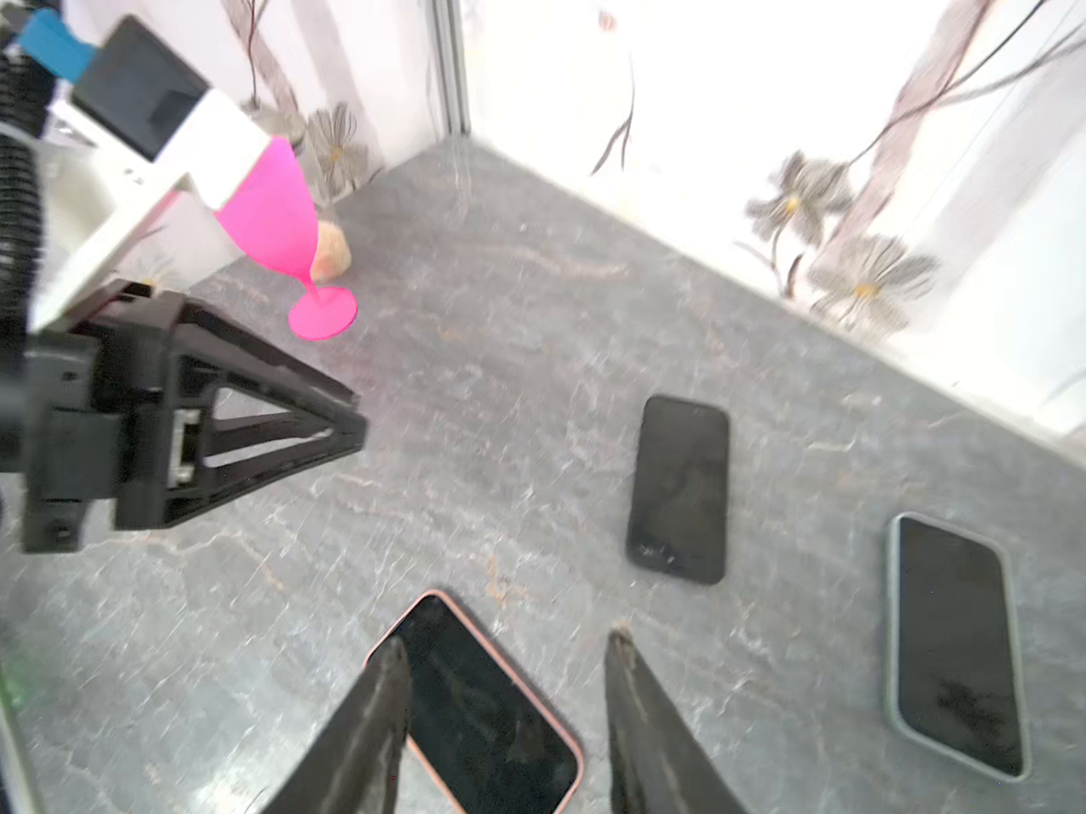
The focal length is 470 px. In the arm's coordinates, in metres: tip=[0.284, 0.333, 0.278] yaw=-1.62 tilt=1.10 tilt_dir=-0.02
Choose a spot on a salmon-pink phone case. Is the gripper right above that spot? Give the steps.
Salmon-pink phone case: at (565, 736)
Going straight down, the gripper lands at: (521, 735)
Error right in the image ≈ 0.029 m
Error up in the image ≈ -0.001 m
Image right, in the arm's axes = (cos(yaw), sin(yaw)) = (cos(-1.62), sin(-1.62)) = (-0.049, -0.999)
Image up, in the arm's axes = (-sin(yaw), cos(yaw)) = (0.999, -0.049)
Move = error right * image right + error up * image up = 0.029 * (-0.049, -0.999) + (-0.001) * (0.999, -0.049) = (-0.002, -0.029) m
Goal = tip + move = (0.284, 0.333) + (-0.002, -0.029) = (0.282, 0.304) m
Distance to move = sqrt((-0.002)^2 + (-0.029)^2) = 0.029 m
Lined up (within 0.02 m)? 0.029 >= 0.02, so no
